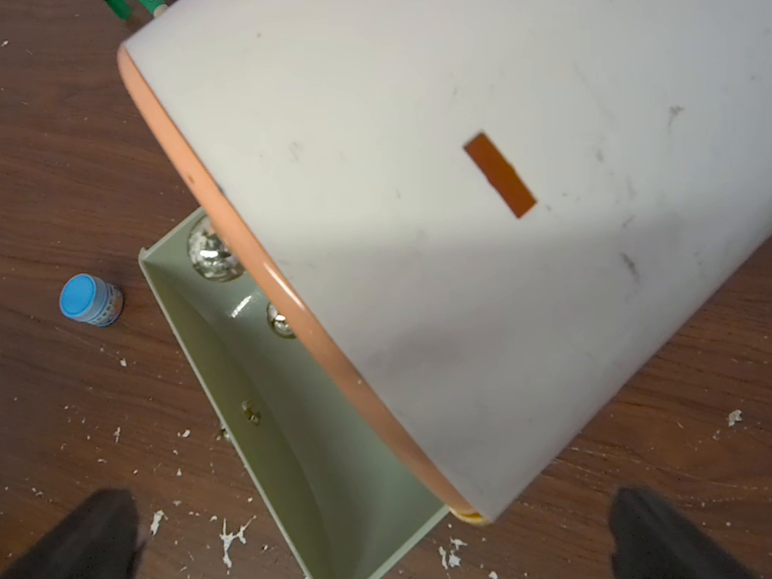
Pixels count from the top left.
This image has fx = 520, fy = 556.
distance from fingertips to the blue can at (90, 296) - 0.377 meters
